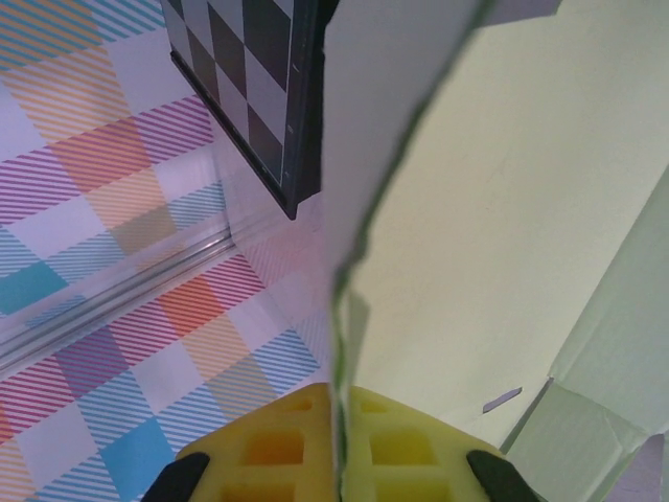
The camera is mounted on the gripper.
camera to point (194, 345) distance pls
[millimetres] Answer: 695 millimetres.
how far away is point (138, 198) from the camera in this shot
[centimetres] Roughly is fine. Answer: 55 centimetres.
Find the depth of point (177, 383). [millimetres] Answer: 665 millimetres.
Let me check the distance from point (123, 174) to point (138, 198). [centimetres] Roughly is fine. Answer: 5 centimetres.
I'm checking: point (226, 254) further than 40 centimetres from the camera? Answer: Yes.
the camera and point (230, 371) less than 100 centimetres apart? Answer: Yes.
